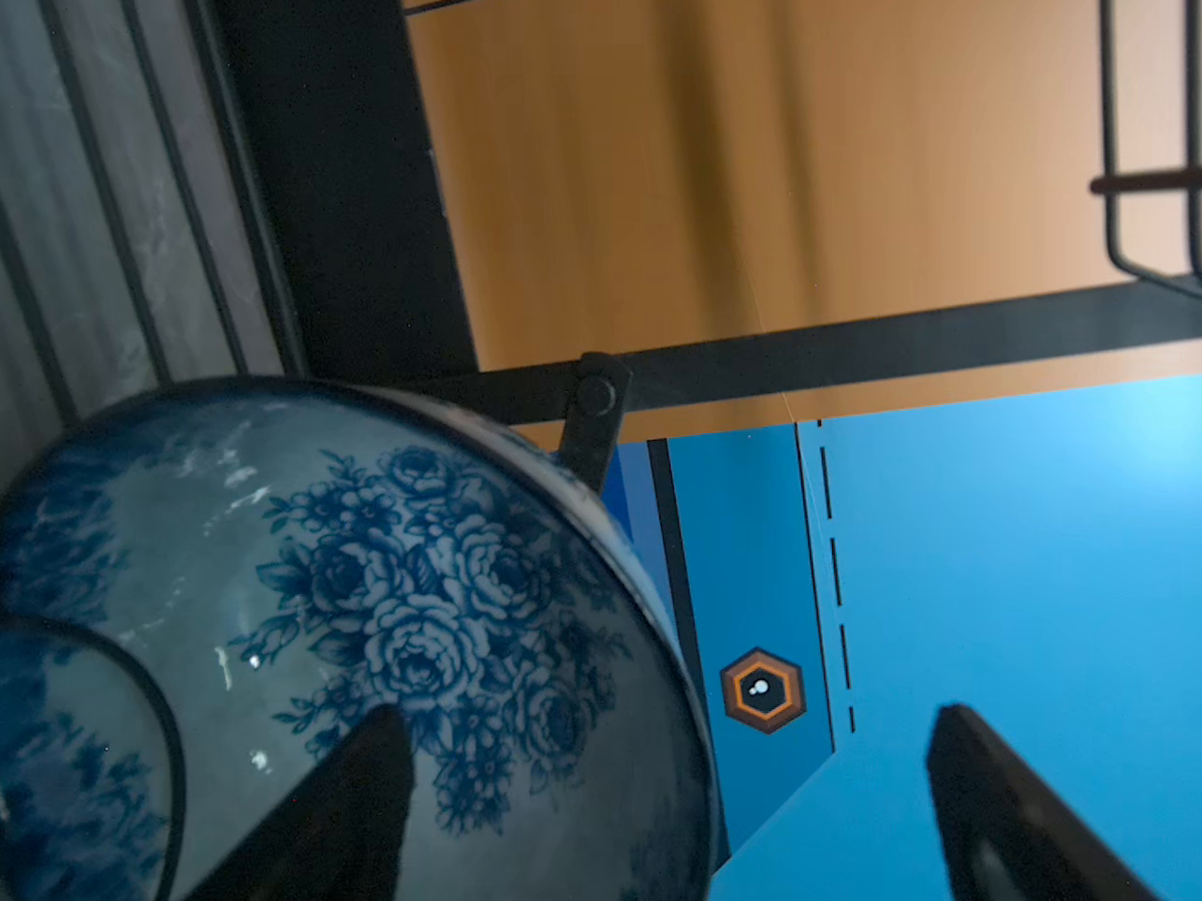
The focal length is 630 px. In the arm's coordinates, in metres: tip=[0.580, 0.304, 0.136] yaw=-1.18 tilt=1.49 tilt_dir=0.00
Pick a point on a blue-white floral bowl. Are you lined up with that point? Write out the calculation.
Blue-white floral bowl: at (348, 612)
Going straight down, the gripper lands at: (113, 772)
Gap right in the image ≈ 0.012 m
Gap up in the image ≈ 0.029 m
Image right, in the arm's axes = (cos(yaw), sin(yaw)) = (cos(-1.18), sin(-1.18)) = (0.381, -0.925)
Image up, in the arm's axes = (-sin(yaw), cos(yaw)) = (0.925, 0.381)
Move = gap right × image right + gap up × image up = 0.012 × (0.381, -0.925) + 0.029 × (0.925, 0.381) = (0.031, 0.000) m
Target = tip + move = (0.580, 0.304) + (0.031, 0.000) = (0.611, 0.304) m
Distance to move = √(0.031² + 0.000²) = 0.031 m
Lined up (within 0.02 m)? 0.031 ≥ 0.02, so no
